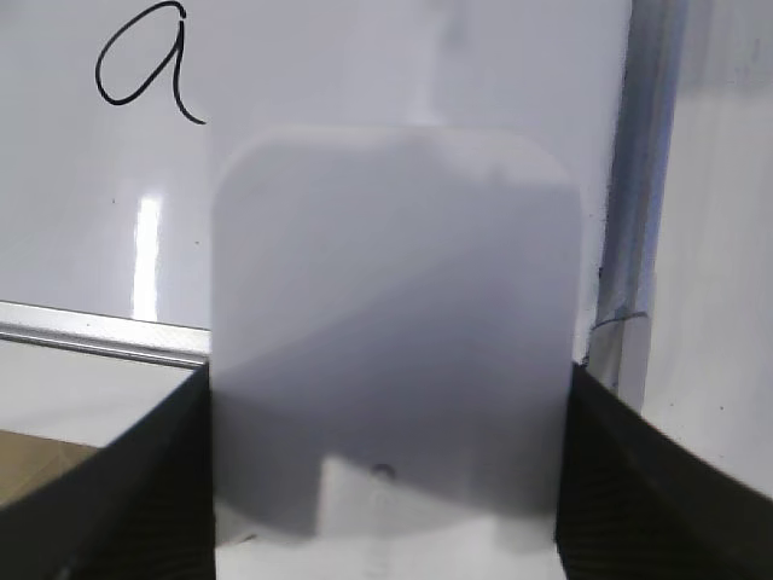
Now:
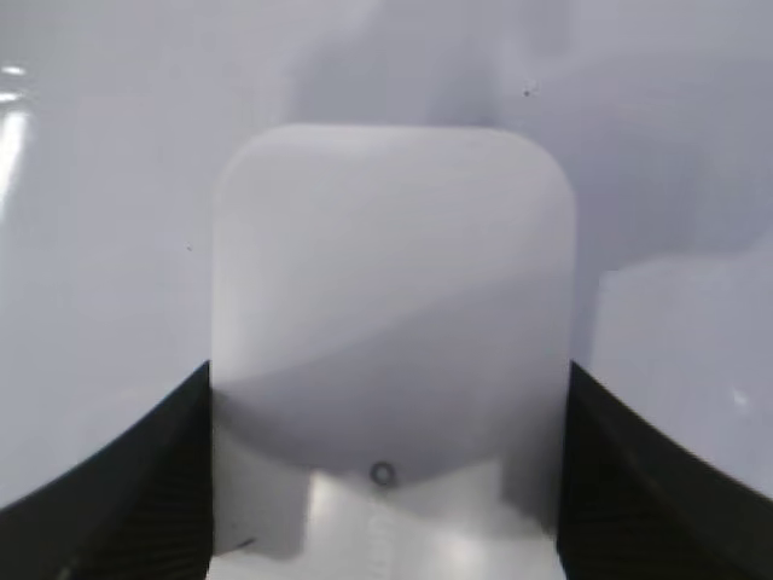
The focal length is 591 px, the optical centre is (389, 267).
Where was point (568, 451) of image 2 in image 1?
on the gripper
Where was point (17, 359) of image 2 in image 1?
[55, 43]
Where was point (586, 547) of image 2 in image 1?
on the gripper
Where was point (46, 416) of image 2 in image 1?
[80, 74]
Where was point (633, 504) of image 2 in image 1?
on the gripper
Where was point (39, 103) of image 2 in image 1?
out of view
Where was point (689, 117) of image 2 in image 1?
out of view
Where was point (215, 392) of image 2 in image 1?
on the gripper
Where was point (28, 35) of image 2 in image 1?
out of view
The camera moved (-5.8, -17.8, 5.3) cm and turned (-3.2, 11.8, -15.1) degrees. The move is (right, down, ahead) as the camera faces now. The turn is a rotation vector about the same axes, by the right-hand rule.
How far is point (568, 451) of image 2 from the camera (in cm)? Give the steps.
Match in image 1: it moves with the camera, so can't triangulate
Estimated depth ≈ 10.1 cm
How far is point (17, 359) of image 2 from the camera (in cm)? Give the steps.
Match in image 1: (55, 43)
Lens distortion: small
Without the rotation = (55, 43) rotated by (3.2, -11.8, 15.1) degrees = (-49, -144)
Parallax in y = -144 − 359 = -503 px
Pixels from centre = -144 − 267 = -411 px
Depth = (focal length × move down − pixels from centre × move ahead) ÷ parallax = (591 × (-17.8) − (-411) × 5.3) ÷ (-503) = (-10519.8 − (-2178.3)) ÷ (-503) = -8341.5 ÷ (-503) = 16.6 cm
